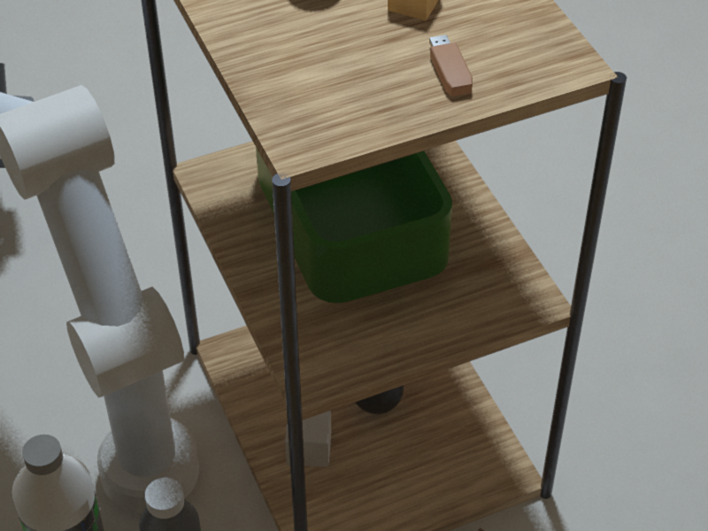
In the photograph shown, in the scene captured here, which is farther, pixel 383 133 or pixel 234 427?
pixel 234 427

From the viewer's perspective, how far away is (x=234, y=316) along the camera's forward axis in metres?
1.459

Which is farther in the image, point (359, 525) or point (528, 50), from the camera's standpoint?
point (359, 525)

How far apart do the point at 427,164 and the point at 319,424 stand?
28.8cm

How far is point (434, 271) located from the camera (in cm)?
115.1

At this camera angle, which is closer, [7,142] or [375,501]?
[7,142]

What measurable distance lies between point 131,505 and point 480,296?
0.384 m

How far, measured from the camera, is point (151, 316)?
1.166 m

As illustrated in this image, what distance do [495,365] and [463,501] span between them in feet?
0.550

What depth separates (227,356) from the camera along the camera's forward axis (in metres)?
1.409

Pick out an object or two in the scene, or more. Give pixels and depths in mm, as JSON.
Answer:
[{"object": "bottle", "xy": [54, 489], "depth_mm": 1153}]

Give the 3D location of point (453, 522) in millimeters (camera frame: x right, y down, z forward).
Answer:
(88, 227, 1286)

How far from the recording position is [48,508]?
115.7 cm

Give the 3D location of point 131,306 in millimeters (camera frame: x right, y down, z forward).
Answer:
(-178, 33, 1161)

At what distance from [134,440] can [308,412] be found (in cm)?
23.7

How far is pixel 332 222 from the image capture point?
1191 mm

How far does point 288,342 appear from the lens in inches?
39.25

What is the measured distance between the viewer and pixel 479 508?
129.4cm
